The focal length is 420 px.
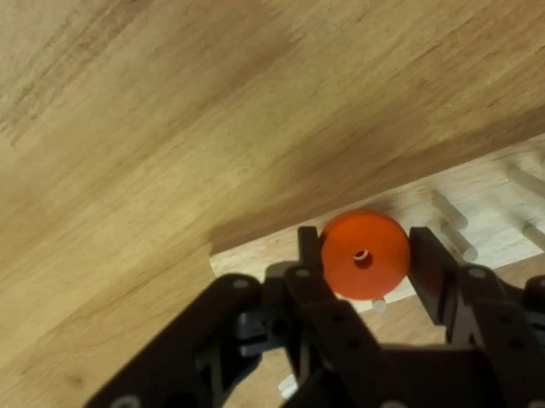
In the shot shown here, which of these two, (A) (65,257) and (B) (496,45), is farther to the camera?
(A) (65,257)

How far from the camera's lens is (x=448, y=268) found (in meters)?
0.130

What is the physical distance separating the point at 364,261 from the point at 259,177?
63mm

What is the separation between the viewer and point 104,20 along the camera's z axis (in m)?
0.179

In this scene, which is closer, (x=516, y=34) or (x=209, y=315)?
(x=209, y=315)

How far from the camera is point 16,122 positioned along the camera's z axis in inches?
7.71

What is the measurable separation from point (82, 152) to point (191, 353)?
0.140m

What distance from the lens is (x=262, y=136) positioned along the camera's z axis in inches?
7.46

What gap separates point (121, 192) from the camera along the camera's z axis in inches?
7.98

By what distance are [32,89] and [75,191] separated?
0.049 metres

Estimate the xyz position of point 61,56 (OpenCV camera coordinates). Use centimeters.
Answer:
(-9.2, -6.4, 18.5)

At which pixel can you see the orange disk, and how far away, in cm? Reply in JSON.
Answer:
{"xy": [374, 241], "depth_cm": 16.1}

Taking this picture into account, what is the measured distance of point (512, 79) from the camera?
174mm

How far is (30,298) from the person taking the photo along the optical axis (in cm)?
22.5

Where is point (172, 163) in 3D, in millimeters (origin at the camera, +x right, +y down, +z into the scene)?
(-46, -19, 196)

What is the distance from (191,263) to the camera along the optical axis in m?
0.212

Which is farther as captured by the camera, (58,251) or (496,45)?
(58,251)

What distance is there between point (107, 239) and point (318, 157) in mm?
112
